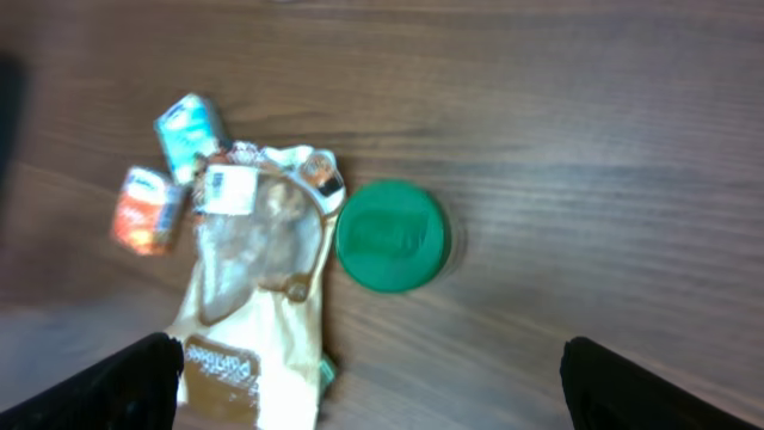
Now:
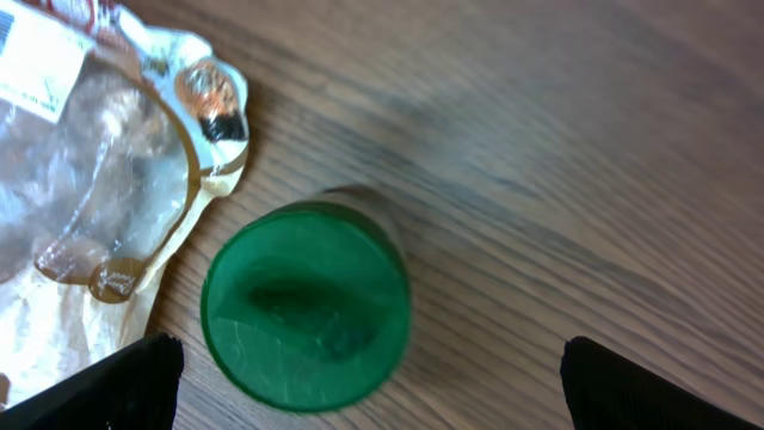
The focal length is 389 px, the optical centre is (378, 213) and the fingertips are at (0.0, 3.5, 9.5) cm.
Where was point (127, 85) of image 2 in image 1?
[277, 182]
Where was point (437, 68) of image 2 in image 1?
[437, 102]
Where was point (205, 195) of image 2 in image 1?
[330, 229]
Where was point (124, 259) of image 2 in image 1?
[298, 274]
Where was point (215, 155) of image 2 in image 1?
[330, 204]
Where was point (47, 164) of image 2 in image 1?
[250, 238]
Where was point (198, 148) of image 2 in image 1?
[321, 203]
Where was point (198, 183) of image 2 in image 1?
[325, 223]
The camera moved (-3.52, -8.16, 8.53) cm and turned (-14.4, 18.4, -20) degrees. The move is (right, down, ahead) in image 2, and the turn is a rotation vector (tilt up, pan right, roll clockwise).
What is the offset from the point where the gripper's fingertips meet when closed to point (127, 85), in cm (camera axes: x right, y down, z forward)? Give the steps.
Same point in image 1: (277, 182)
Lens distortion: small
Corrected for the turn = (277, 182) rotated by (14.4, -18.4, 20) degrees = (156, 1)
Parallax in y = 1 - 85 = -84 px
Pixels from centre = 1 - 213 = -212 px
Depth = (focal length × move down - pixels from centre × move ahead) / parallax = (389 × (-8.16) - (-212) × 8.53) / (-84) = (-3174.24 - (-1808.36)) / (-84) = -1365.88 / (-84) = 16.3 cm
Right of the camera ≈ -10.7 cm
Down from the camera ≈ -5.4 cm
Offset = (right, down, depth) - fingertips = (-10.7, -5.4, 16.3) - (0.0, 3.5, 9.5) = (-10.7, -8.9, 6.8) cm
Between the fingers? no
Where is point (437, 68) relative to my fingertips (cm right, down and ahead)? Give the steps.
Same point in image 1: (437, 102)
Lens distortion: small
Corrected for the turn = (437, 102) rotated by (14.4, -18.4, 20) degrees = (369, -3)
Parallax in y = -3 - 68 = -71 px
Pixels from centre = -3 - 213 = -216 px
Depth = (focal length × move down - pixels from centre × move ahead) / parallax = (389 × (-8.16) - (-216) × 8.53) / (-71) = (-3174.24 - (-1842.48)) / (-71) = -1331.76 / (-71) = 18.8 cm
Right of the camera = (x - centre x) × depth / focal length = (437 - 378) × 18.8 / 389 = 2.9 cm
Down from the camera = (y - centre y) × depth / focal length = (68 - 213) × 18.8 / 389 = -7.0 cm
Offset = (right, down, depth) - fingertips = (2.9, -7.0, 18.8) - (0.0, 3.5, 9.5) = (2.9, -10.5, 9.3) cm
Between the fingers? no
